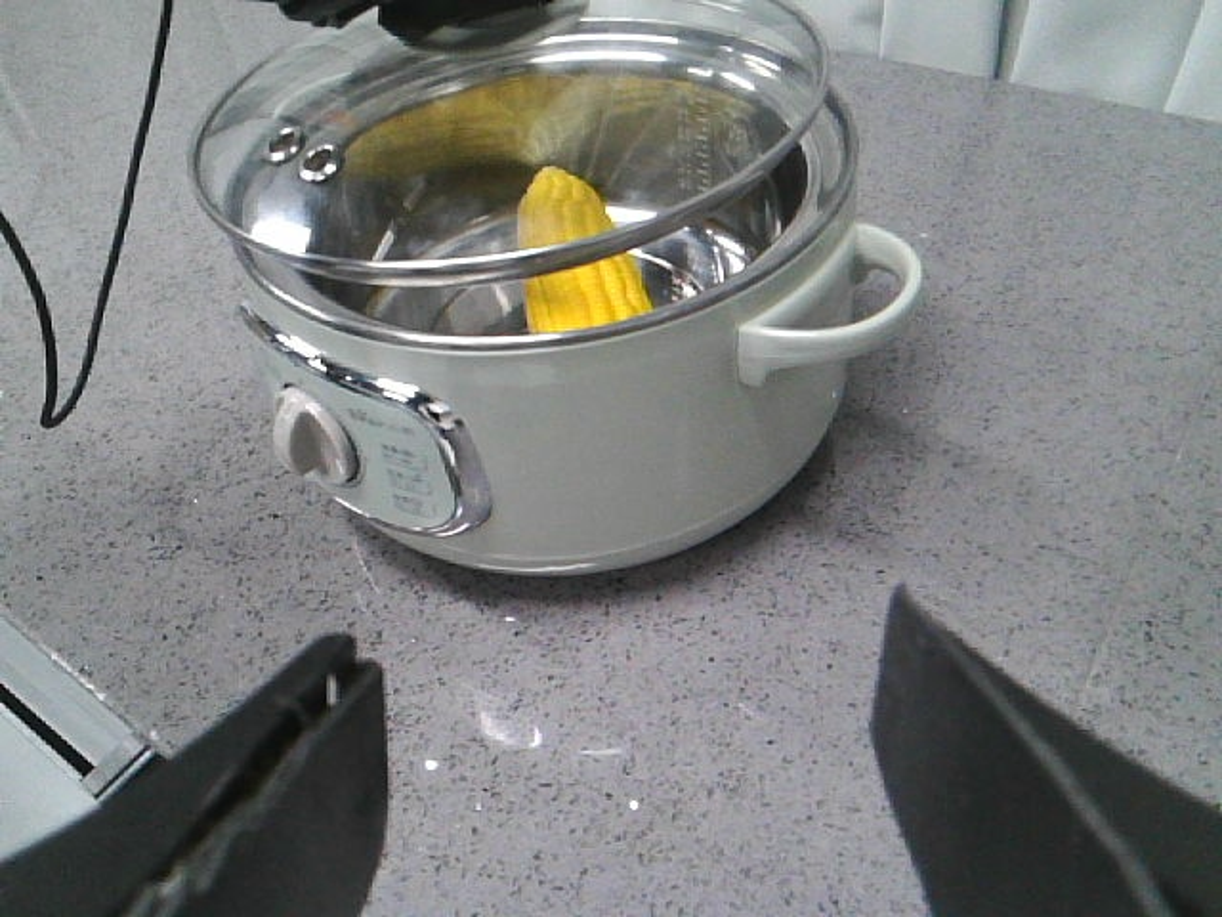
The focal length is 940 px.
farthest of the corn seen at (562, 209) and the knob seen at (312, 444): The corn.
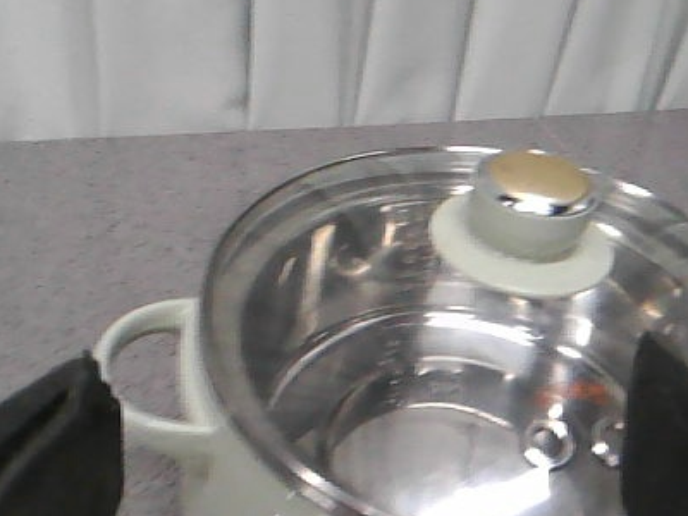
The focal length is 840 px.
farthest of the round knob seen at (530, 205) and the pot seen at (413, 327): The pot.
